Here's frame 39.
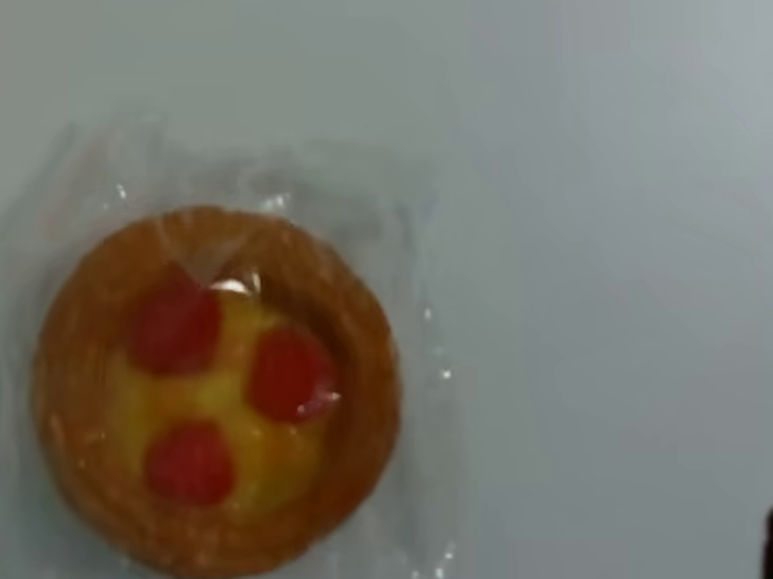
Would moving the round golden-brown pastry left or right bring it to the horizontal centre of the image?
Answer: Right.
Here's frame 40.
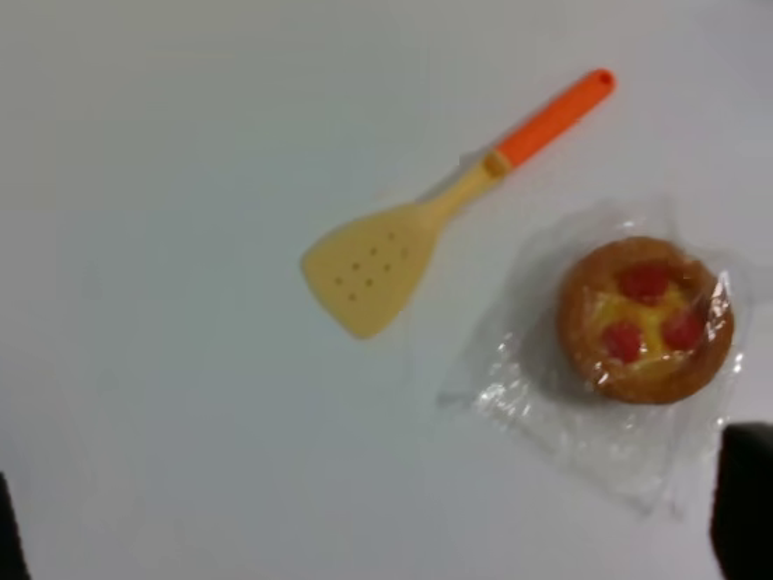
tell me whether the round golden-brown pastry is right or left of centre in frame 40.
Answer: Right.
